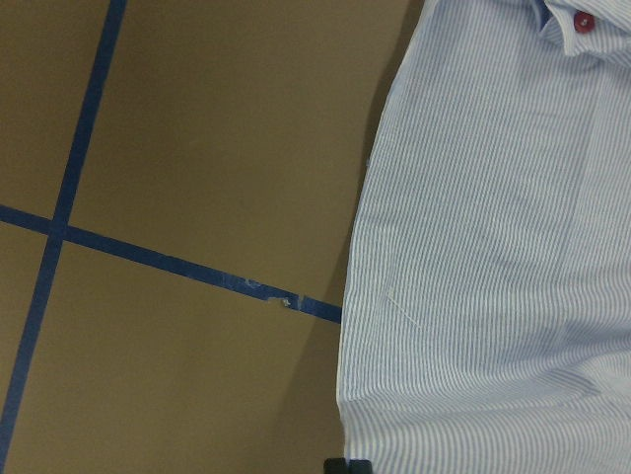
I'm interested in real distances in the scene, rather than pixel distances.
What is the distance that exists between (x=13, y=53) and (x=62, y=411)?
216mm

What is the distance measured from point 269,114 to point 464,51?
0.395ft

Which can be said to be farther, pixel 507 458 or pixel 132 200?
pixel 132 200

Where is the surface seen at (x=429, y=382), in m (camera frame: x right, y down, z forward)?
(0.067, 0.085, 0.272)

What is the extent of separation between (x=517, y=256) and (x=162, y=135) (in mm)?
225

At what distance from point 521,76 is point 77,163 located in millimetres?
268

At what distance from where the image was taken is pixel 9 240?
0.894 feet

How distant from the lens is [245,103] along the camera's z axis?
27.6 centimetres

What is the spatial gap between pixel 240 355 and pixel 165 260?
7.3 cm

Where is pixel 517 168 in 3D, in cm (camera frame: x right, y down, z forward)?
(12.0, -4.3, 27.5)

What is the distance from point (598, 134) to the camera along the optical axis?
275 millimetres

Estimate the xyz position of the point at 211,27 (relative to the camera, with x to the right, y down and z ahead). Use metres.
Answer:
(-0.062, -0.126, 0.271)

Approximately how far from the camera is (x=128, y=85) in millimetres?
272

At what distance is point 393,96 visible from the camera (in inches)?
10.63

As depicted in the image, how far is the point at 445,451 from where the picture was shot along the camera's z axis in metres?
0.218

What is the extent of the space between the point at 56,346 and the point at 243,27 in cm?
22.3

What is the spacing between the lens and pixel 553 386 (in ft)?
0.880

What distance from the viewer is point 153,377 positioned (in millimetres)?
281

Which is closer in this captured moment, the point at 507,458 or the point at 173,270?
the point at 507,458

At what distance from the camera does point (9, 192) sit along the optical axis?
27.1 centimetres

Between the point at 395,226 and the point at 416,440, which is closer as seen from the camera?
the point at 416,440
